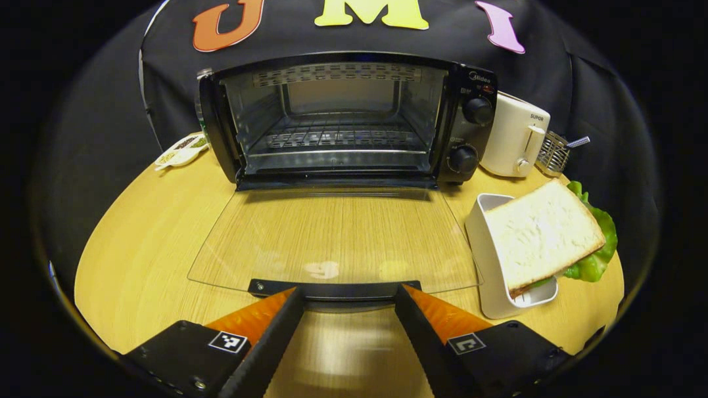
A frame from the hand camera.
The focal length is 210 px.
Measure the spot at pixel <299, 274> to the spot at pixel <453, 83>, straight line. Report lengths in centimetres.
27.7

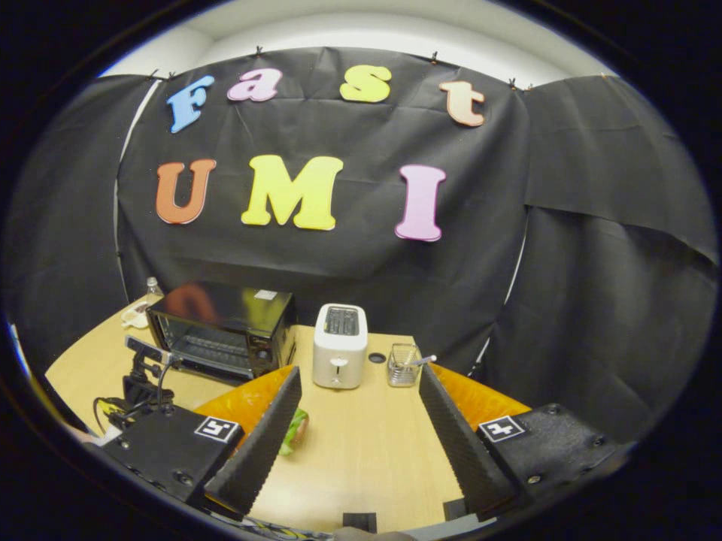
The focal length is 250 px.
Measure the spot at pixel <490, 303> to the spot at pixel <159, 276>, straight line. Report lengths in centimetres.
139.6

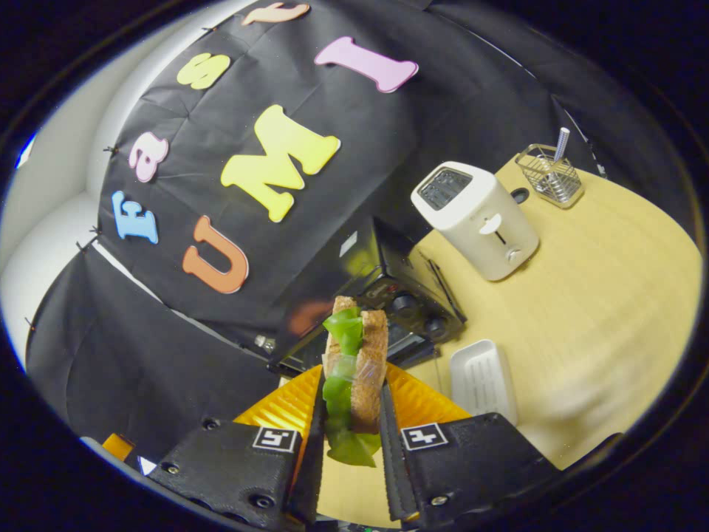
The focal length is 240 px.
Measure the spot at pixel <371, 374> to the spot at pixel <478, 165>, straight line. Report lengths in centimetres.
64.8

